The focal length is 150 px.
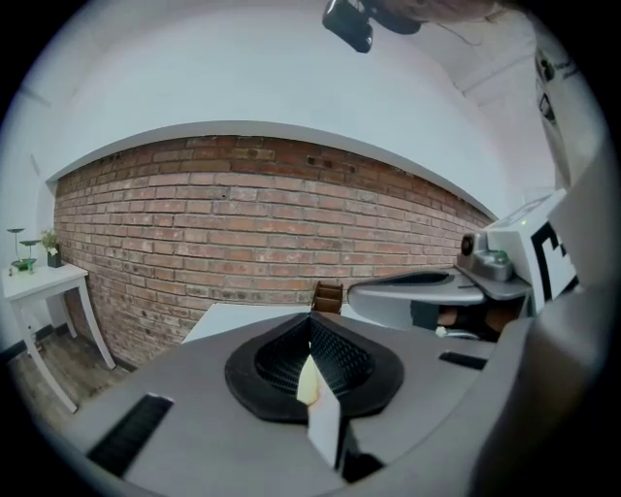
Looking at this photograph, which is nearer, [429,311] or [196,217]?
[429,311]

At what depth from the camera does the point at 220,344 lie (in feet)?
0.20

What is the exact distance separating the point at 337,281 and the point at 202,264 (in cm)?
57.6

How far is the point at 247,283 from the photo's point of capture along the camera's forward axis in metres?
0.56

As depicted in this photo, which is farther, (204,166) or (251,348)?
(204,166)

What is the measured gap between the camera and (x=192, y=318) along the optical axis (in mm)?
516

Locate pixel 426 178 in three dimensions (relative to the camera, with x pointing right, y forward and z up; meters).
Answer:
(0.642, 0.636, 0.373)

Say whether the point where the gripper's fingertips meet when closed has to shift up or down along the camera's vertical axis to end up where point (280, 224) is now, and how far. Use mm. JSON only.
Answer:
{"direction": "up", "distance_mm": 137}

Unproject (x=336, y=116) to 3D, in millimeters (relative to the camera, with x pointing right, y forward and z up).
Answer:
(97, 426, 469)

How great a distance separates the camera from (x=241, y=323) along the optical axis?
1.417 ft

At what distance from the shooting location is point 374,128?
18.11 inches

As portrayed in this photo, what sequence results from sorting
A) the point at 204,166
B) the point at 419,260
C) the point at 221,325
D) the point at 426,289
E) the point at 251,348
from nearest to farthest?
the point at 251,348 → the point at 426,289 → the point at 221,325 → the point at 204,166 → the point at 419,260

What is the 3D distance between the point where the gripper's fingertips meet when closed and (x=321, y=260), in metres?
0.50

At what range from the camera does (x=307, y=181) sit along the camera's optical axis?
0.57 meters

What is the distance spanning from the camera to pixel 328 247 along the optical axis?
24.14 inches

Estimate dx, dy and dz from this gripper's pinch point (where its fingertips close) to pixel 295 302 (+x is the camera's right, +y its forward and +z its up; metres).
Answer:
(-0.068, 0.494, -0.190)

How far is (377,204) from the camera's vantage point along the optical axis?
647mm

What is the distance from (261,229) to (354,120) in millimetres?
555

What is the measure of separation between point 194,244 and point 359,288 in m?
0.64

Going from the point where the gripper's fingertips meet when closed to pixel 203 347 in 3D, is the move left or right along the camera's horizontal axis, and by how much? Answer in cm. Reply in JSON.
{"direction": "left", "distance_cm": 6.2}

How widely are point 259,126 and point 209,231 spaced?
0.43 metres

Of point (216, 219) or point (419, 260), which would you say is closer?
point (216, 219)

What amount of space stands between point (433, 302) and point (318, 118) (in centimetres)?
59.0

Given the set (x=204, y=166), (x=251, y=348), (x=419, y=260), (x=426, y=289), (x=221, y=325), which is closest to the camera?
(x=251, y=348)

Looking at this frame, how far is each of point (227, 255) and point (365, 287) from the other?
558mm

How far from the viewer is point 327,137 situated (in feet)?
1.52

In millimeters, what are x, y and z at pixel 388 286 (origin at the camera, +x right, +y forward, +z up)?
(60, 102, -31)
